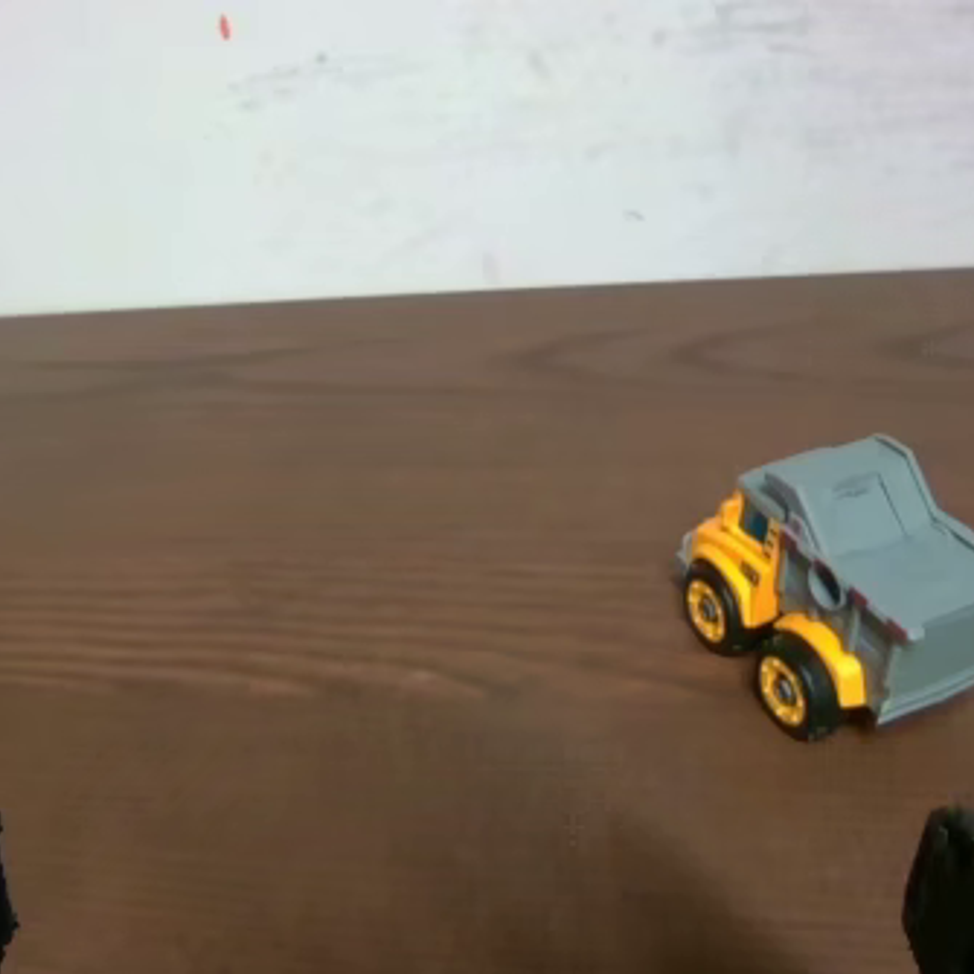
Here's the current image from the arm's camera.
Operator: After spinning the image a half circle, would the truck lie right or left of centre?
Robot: left
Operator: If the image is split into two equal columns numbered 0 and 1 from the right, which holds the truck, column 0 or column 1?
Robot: column 0
